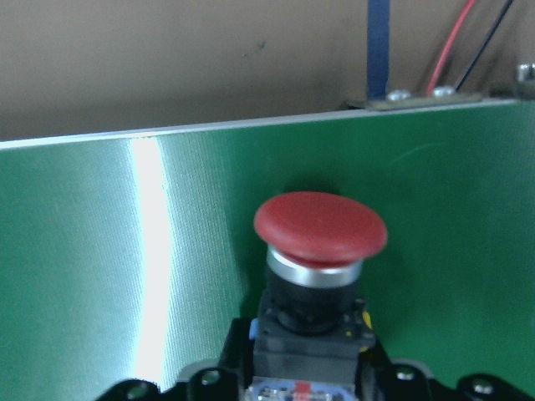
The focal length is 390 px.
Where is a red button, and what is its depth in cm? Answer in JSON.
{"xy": [320, 229], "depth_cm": 13.1}
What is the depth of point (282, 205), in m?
0.142
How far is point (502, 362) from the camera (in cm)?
16.2
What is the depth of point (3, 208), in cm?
15.9
